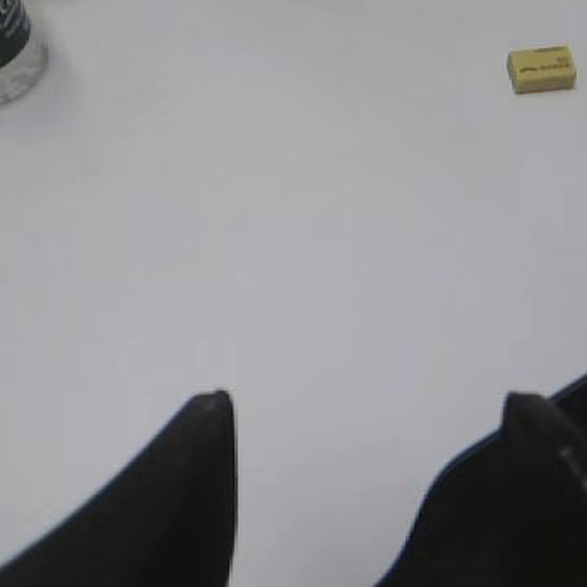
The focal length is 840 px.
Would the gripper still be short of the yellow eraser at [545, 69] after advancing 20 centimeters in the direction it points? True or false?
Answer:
True.
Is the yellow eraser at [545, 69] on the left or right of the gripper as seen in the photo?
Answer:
Right.
